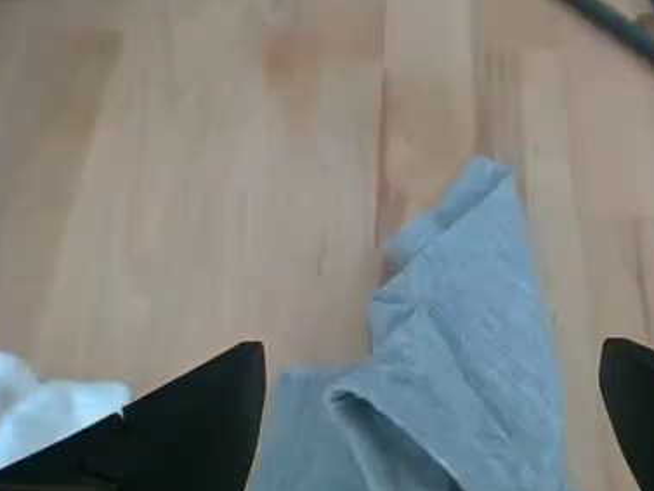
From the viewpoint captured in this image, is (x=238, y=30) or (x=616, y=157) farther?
(x=238, y=30)

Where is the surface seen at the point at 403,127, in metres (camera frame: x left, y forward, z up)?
(-0.039, 0.279, 0.059)

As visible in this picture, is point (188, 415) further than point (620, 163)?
No

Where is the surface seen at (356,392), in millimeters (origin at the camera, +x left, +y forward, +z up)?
(-9, 172, -46)

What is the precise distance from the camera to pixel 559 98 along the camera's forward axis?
0.928ft

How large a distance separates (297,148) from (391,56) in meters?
0.07

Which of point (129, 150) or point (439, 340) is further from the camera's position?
point (129, 150)

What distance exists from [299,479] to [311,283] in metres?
0.08

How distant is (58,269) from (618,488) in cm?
24.9

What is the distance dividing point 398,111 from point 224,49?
3.90 inches

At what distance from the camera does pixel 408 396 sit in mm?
180

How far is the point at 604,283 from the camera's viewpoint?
0.784ft

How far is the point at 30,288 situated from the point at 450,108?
212mm

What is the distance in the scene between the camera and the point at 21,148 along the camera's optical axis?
28.4 cm

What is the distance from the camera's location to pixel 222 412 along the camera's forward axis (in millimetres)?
86

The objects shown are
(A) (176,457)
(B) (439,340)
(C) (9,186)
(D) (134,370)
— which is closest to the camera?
(A) (176,457)

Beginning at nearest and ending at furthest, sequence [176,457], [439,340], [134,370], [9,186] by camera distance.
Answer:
1. [176,457]
2. [439,340]
3. [134,370]
4. [9,186]

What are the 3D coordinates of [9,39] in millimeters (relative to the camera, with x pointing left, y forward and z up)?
(166, 313, 109)

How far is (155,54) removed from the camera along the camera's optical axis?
305 millimetres

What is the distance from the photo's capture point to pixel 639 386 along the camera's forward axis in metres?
0.09

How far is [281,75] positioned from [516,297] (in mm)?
166

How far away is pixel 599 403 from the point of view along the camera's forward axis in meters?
0.22

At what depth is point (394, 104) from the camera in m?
0.29
